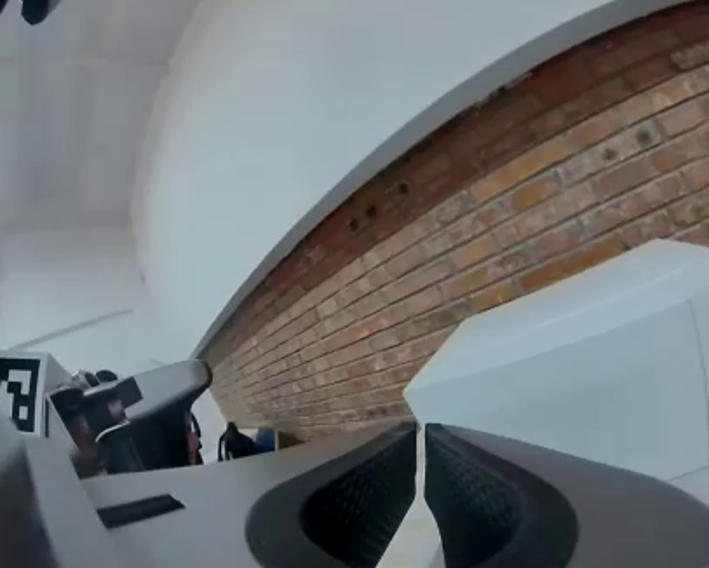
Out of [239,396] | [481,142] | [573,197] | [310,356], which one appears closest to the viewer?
[573,197]

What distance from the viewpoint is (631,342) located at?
155mm

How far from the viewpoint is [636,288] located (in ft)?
0.633

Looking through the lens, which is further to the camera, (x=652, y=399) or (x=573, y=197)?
(x=573, y=197)

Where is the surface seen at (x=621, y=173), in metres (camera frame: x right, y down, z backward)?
(0.506, -0.235, -0.326)

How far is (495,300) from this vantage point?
56.0 centimetres

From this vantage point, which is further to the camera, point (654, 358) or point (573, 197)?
point (573, 197)

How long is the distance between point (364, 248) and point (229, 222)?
1.934 ft

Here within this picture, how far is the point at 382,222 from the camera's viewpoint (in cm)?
72.8

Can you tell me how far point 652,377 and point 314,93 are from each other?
856mm

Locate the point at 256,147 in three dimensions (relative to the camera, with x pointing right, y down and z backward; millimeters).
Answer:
(-328, -433, -816)

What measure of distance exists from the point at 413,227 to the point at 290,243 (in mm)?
411

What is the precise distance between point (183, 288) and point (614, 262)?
6.731ft

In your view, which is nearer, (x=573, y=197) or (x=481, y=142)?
(x=573, y=197)

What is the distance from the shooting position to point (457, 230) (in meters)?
0.592

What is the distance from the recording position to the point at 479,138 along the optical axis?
0.508m

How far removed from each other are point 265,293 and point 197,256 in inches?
18.54

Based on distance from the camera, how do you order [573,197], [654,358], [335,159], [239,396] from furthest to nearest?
[239,396] > [335,159] > [573,197] > [654,358]

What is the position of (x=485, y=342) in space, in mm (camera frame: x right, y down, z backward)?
(193, 89, -354)

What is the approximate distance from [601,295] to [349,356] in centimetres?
81.2

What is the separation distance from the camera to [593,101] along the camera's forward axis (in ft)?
1.080

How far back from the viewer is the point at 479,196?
538mm

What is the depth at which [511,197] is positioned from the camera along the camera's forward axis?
0.491 meters
